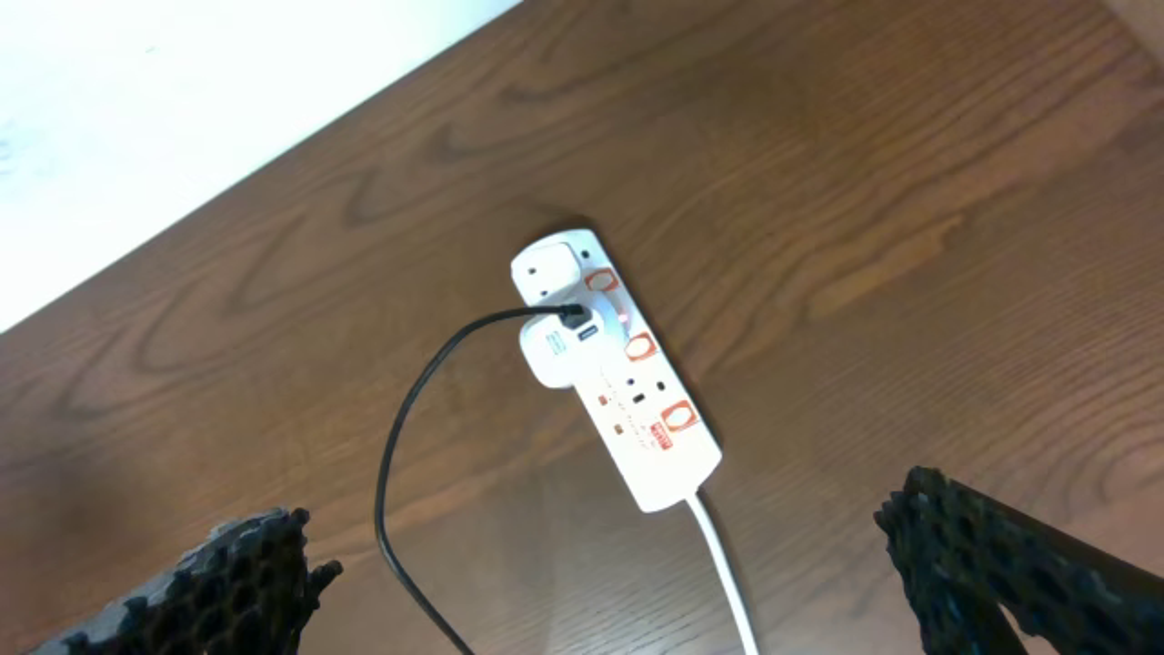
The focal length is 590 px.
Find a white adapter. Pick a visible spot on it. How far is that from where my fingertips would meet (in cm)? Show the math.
Where the fingertips would meet: pixel (575, 541), depth: about 9.5 cm
White adapter: pixel (592, 353), depth: about 38.6 cm
Forward = object depth - fingertip depth = 38.6 - 9.5 = 29.1 cm
Right of the fingertips: about 1.0 cm
Down from the fingertips: about -1.6 cm
Total distance = sqrt(forward^2 + right^2 + down^2) = sqrt(29.1^2 + 1.0^2 + (-1.6)^2) = 29.2 cm
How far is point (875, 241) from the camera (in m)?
0.420
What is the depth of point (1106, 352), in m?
0.378
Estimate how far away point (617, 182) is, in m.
0.459
